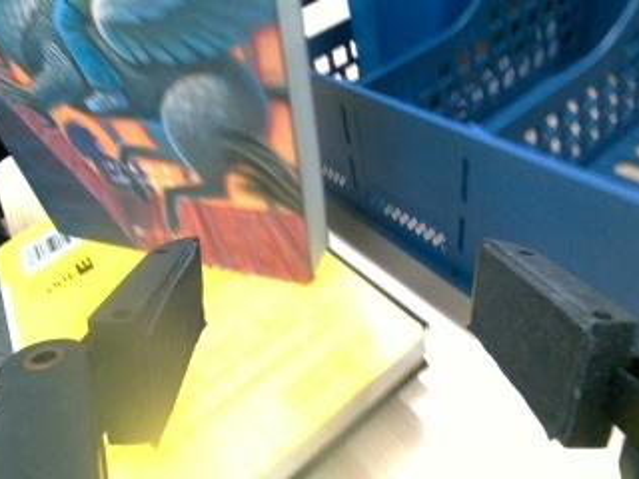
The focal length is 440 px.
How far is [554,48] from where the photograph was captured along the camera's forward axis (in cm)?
34.5

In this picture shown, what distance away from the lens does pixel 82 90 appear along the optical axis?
177 millimetres

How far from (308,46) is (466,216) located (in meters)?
0.18

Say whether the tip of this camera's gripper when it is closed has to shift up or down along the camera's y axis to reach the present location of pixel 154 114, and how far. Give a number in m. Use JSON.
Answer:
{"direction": "up", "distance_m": 0.057}

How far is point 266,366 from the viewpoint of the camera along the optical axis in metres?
0.16

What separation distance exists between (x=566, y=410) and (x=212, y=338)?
0.14 metres

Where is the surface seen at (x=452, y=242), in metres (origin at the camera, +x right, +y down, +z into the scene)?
(0.070, 0.002, 0.232)

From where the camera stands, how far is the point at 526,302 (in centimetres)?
8.2

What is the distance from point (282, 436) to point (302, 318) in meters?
0.05

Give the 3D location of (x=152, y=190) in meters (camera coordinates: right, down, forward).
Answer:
(-0.077, -0.023, 0.198)

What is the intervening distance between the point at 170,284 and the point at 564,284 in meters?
0.07

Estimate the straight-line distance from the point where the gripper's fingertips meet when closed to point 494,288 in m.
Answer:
0.04

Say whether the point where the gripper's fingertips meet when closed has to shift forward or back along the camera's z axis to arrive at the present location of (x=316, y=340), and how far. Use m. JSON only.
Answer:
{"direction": "forward", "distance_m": 0.055}

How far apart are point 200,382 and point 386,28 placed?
24.6cm

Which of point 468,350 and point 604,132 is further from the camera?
point 604,132

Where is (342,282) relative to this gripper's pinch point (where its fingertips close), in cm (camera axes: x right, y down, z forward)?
(0.6, 1.2, 7.1)

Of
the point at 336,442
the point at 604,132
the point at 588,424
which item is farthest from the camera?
the point at 604,132

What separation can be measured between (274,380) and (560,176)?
126mm

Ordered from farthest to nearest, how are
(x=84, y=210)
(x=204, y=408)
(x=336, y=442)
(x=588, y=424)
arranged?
(x=84, y=210)
(x=336, y=442)
(x=204, y=408)
(x=588, y=424)

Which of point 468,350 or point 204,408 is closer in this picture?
point 204,408

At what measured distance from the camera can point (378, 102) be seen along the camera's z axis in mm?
215

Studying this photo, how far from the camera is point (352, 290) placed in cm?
17.9

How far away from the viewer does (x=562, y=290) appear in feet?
0.25

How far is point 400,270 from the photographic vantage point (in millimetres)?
259

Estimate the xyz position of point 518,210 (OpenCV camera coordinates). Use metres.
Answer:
(0.082, -0.012, 0.184)

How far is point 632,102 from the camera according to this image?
0.28 meters

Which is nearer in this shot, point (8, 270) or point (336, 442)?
point (336, 442)
